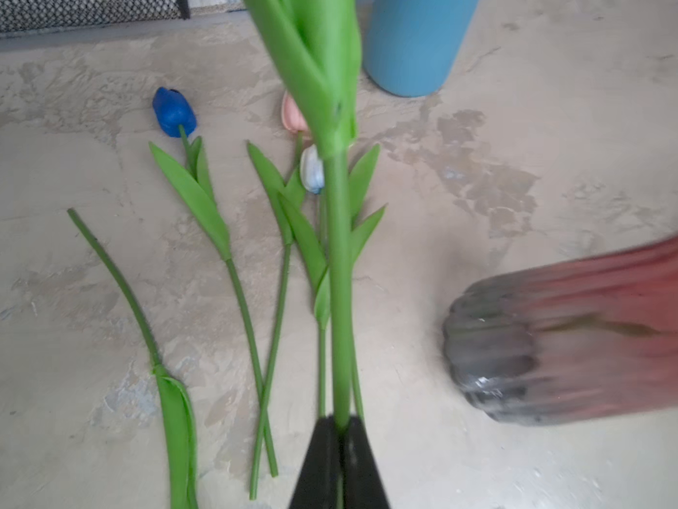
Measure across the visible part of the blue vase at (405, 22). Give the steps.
True size ≈ 8.9 cm
Endpoints: (371, 15), (463, 35)
Size in the image = √((463 - 371)² + (35 - 15)²) = 94 px
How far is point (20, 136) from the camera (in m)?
0.307
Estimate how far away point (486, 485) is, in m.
0.246
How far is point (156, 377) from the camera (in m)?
0.246
